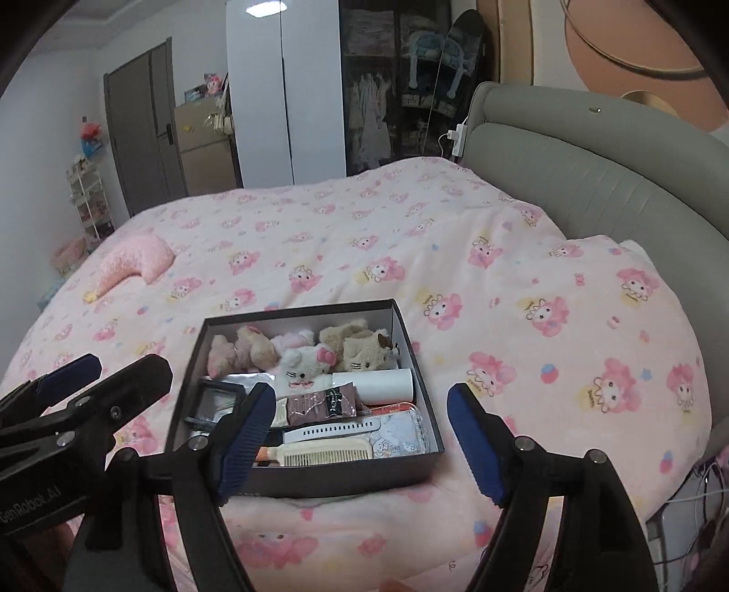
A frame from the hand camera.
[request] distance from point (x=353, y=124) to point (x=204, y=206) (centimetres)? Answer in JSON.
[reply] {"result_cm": 124.6}
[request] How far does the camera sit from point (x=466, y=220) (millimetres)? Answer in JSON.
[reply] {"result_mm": 602}
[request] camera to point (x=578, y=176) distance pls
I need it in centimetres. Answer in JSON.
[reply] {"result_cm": 55.6}
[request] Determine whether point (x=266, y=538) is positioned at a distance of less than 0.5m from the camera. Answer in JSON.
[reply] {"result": true}
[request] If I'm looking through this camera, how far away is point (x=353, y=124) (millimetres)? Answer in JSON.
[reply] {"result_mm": 1663}
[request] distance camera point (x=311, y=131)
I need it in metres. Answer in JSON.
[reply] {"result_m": 1.634}
